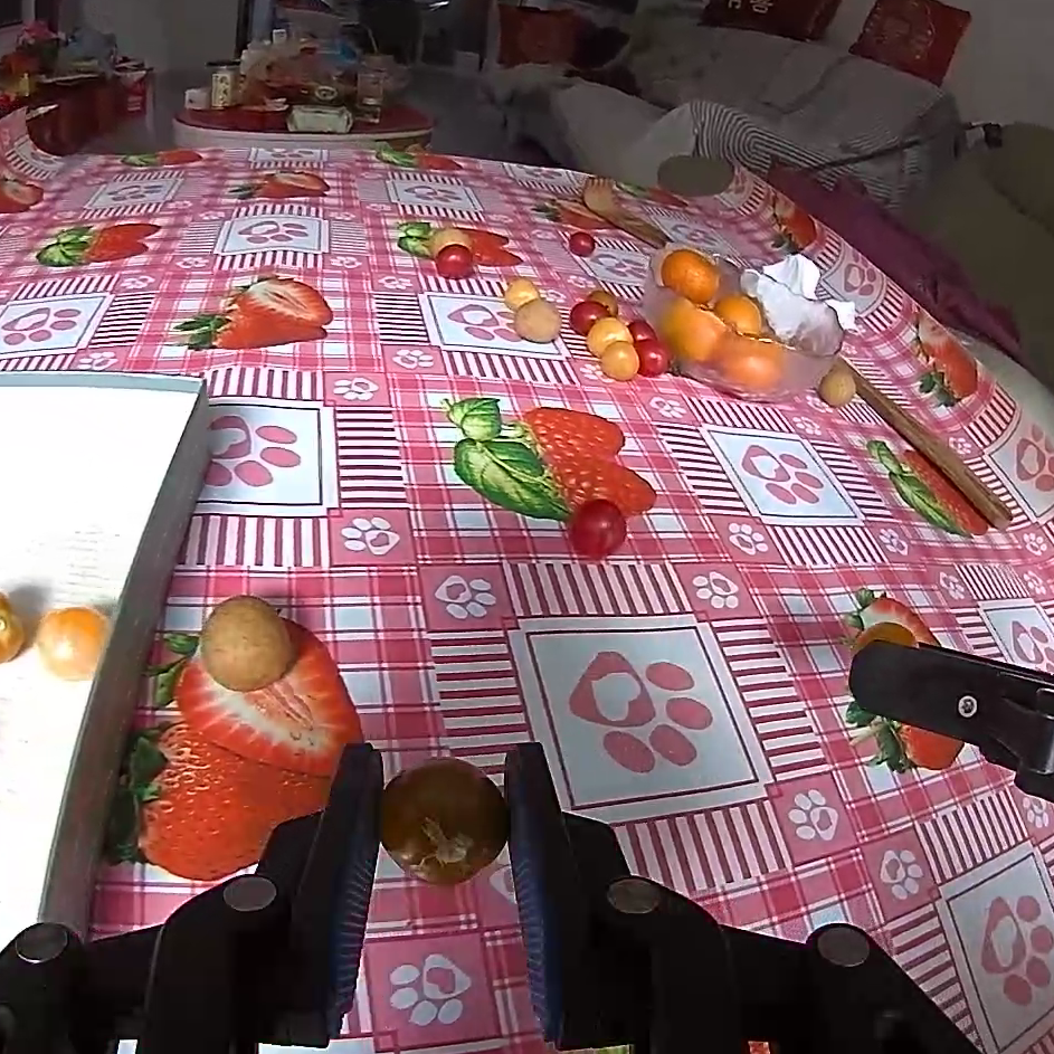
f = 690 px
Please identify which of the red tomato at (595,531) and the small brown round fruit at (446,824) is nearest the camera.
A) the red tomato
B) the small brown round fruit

B)

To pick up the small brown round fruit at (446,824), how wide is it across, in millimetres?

22 millimetres.

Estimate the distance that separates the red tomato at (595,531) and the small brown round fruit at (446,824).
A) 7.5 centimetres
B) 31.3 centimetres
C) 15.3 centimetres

C)

